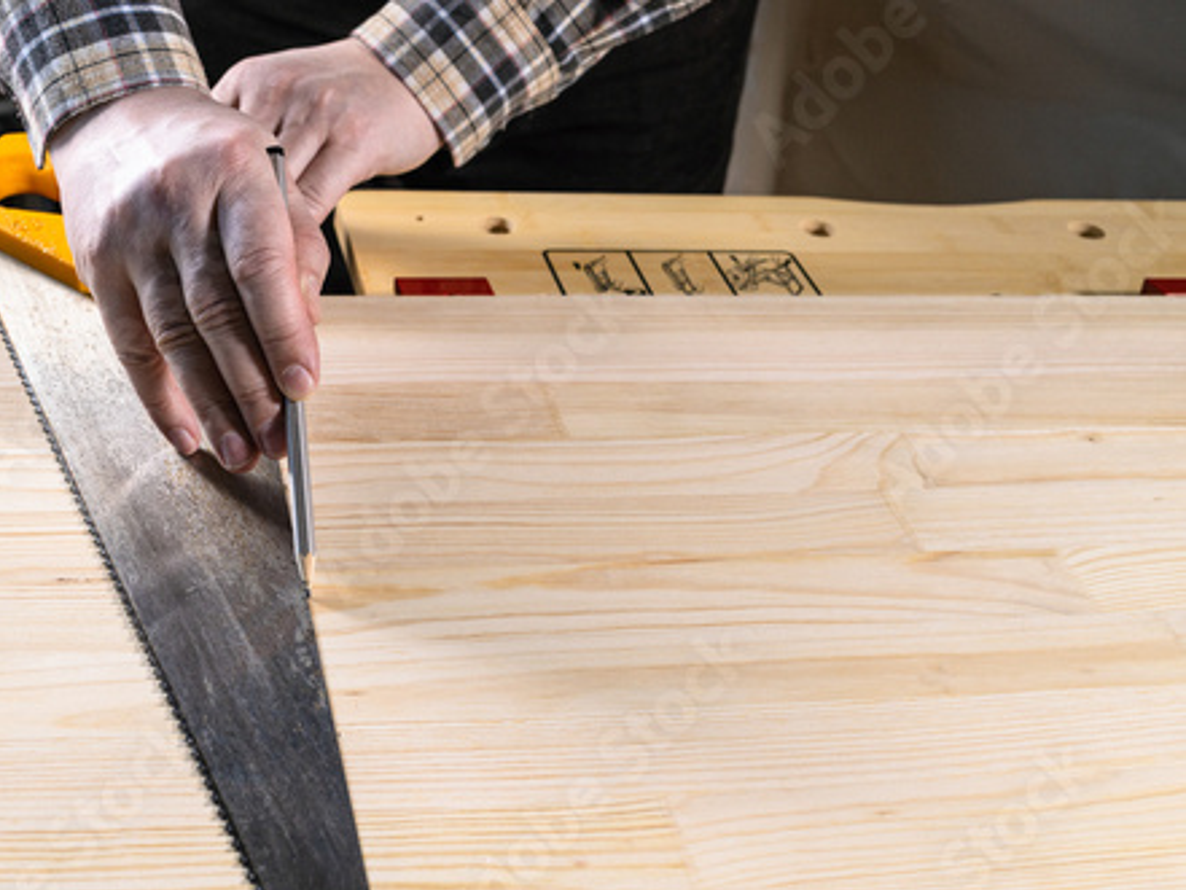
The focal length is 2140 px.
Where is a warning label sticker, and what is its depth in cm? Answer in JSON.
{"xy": [679, 272], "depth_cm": 105.2}
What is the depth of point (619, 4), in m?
1.103
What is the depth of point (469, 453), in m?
0.877
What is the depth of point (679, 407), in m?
0.913
